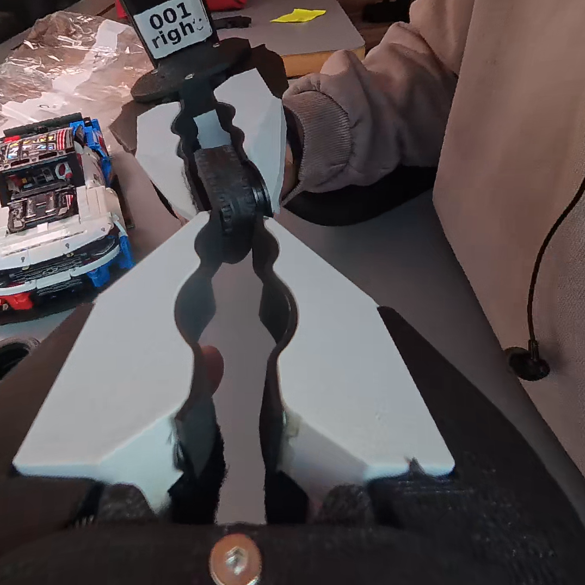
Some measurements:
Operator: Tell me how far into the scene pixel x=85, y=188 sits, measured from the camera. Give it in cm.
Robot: Pixel x=85, y=188 sits about 35.2 cm away.
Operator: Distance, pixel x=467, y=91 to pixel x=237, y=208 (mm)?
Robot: They're about 217 mm apart.
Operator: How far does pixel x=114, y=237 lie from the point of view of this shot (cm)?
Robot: It's about 32.1 cm away.
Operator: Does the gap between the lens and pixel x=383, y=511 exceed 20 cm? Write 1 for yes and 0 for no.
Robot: 0
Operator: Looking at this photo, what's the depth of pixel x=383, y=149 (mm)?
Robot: It's 355 mm away.
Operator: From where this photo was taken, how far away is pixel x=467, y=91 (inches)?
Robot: I'd say 11.3 in.
